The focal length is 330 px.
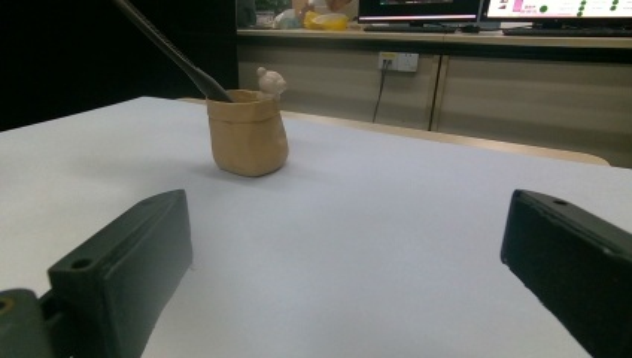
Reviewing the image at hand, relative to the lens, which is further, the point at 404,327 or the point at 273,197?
the point at 273,197

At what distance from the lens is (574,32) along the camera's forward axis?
127.1 cm

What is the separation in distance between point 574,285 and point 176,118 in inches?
22.09

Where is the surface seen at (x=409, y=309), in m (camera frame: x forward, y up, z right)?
(0.189, -0.077, 0.055)

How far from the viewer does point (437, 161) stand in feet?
1.22

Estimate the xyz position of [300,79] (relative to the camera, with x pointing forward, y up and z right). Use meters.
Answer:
(1.648, 0.502, -0.077)

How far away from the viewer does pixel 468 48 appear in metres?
1.29

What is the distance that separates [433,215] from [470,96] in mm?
1299

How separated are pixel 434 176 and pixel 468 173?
0.04m

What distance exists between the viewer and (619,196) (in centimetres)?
29.9

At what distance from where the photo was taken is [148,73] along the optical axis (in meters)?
1.18

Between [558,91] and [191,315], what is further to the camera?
[558,91]

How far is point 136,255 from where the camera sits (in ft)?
0.20

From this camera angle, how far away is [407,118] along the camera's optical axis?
151.9cm

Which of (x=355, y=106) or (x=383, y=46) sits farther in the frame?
(x=355, y=106)

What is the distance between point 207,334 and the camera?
17.6cm

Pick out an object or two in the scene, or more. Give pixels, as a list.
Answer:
- utensil (167,48)

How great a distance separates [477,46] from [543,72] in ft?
0.85
